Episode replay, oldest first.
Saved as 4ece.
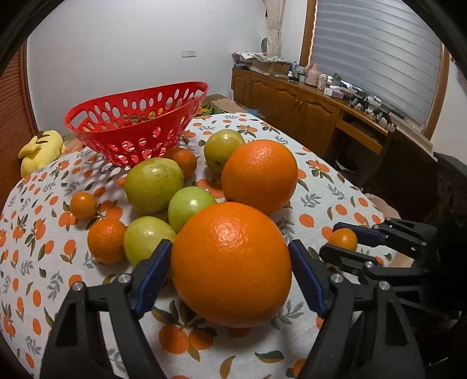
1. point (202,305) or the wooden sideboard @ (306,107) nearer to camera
point (202,305)
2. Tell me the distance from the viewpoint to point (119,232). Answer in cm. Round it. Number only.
14
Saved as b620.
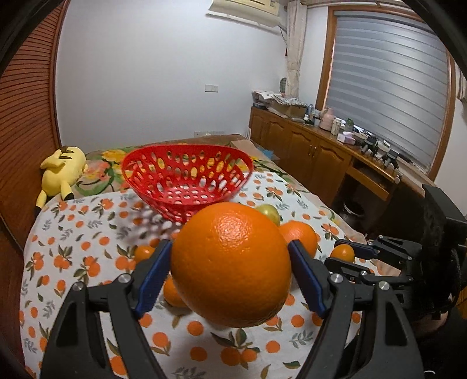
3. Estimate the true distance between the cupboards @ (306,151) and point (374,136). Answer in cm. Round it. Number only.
72
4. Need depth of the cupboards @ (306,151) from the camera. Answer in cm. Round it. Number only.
158
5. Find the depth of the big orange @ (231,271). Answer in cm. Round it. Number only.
8
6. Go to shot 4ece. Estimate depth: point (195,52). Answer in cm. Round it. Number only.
158
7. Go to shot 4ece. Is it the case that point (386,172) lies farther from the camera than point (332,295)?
yes
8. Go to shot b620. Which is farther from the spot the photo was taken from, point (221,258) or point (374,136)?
point (374,136)
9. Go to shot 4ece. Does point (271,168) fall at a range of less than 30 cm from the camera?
yes
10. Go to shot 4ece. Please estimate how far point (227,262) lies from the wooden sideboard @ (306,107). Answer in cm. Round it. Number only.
156
